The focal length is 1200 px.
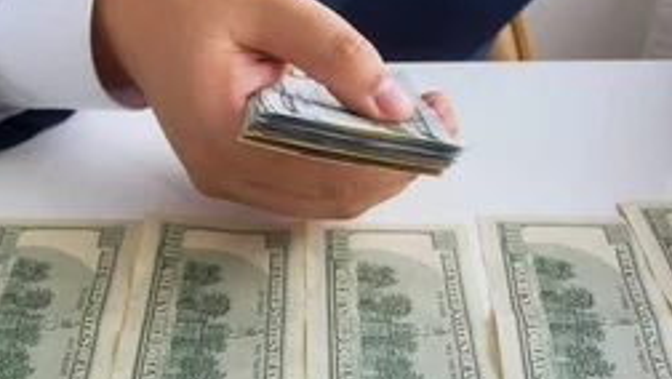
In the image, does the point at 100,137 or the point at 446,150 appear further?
the point at 100,137

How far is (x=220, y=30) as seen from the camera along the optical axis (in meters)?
0.60

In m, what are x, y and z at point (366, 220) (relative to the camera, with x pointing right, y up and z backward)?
(0.02, -0.02, -0.66)

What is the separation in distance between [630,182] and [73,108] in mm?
327

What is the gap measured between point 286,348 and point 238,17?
171 millimetres

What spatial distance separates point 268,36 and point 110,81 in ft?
0.40

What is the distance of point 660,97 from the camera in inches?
31.9

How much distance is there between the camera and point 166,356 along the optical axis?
546 mm

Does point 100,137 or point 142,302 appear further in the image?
point 100,137

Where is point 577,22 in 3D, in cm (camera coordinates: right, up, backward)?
(38, 27, -197)

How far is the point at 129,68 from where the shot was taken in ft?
2.14

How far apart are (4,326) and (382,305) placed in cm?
18

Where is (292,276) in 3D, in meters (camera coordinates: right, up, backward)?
(-0.02, -0.04, -0.61)

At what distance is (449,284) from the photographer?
610mm

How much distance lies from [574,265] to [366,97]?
143 millimetres

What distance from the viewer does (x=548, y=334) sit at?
22.6 inches

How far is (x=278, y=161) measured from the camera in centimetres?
61

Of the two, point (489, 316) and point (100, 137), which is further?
point (100, 137)

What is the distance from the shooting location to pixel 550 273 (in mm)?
620

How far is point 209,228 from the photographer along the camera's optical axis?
0.65 m

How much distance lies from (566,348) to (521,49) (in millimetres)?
730
